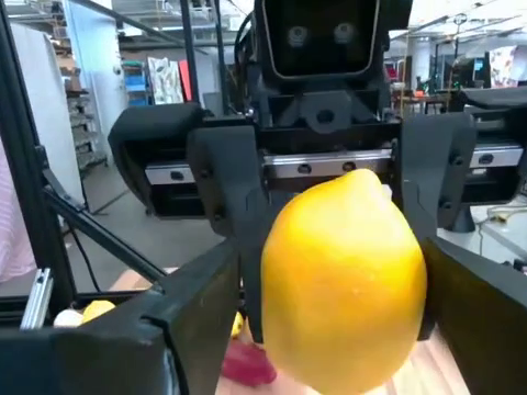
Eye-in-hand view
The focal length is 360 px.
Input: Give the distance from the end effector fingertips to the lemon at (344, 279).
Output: 13 millimetres.
